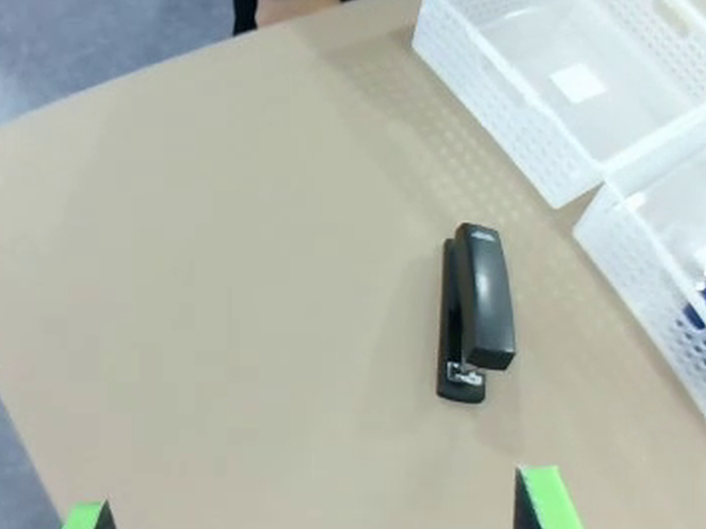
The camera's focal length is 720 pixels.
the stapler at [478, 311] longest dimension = 11.9 centimeters
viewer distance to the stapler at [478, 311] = 42.7 centimeters
